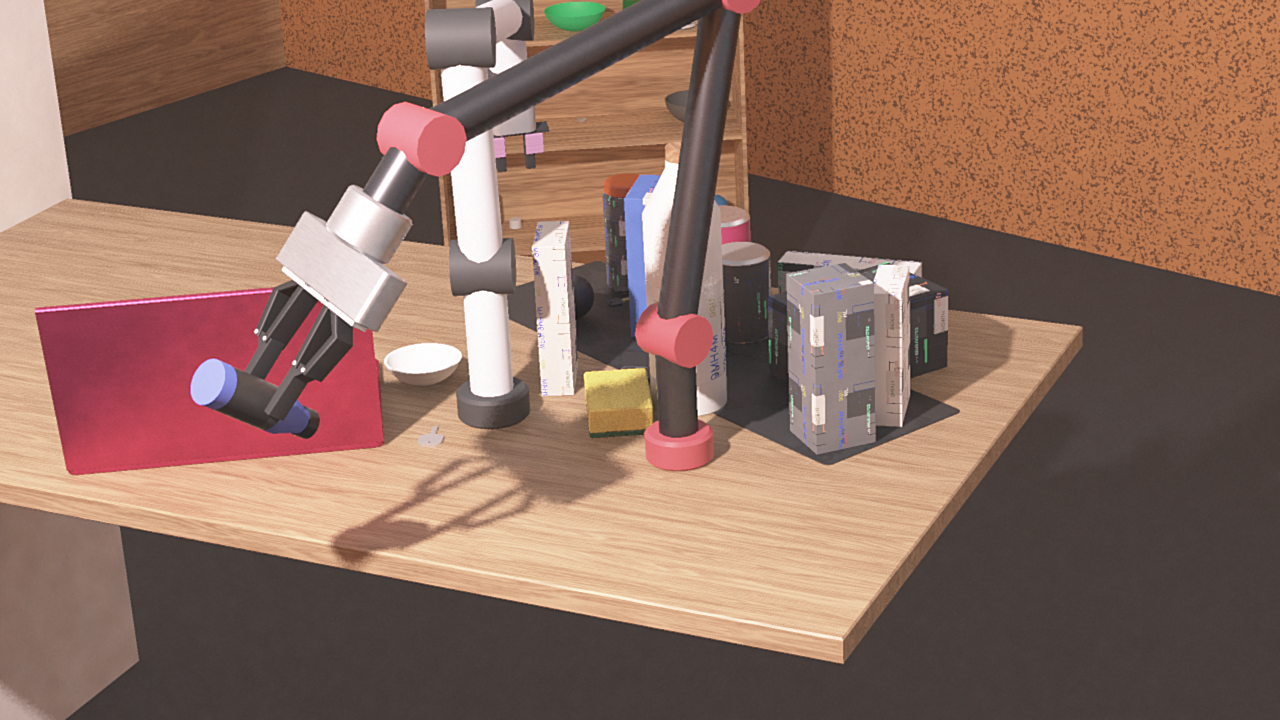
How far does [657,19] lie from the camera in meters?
2.468

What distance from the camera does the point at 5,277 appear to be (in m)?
3.339

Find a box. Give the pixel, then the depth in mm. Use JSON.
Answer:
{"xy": [555, 308], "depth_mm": 2842}

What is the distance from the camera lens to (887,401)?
9.020ft

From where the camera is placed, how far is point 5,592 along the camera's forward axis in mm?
3625

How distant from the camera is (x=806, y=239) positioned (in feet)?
18.372

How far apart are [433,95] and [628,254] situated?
1.918 meters

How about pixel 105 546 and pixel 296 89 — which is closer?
pixel 105 546

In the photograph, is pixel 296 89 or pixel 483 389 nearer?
pixel 483 389

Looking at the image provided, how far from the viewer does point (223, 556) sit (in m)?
4.280

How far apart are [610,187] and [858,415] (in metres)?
0.575

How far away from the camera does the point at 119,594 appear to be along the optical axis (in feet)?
12.744

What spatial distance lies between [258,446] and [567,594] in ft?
1.593

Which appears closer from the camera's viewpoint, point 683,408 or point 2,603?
point 683,408

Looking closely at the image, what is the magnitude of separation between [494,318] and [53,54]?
4054 millimetres

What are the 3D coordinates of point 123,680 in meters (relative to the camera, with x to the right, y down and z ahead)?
(-0.822, 0.510, 3.900)

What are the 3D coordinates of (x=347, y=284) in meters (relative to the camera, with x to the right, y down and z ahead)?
(-0.270, -0.070, 2.265)

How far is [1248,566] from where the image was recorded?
4.075 metres
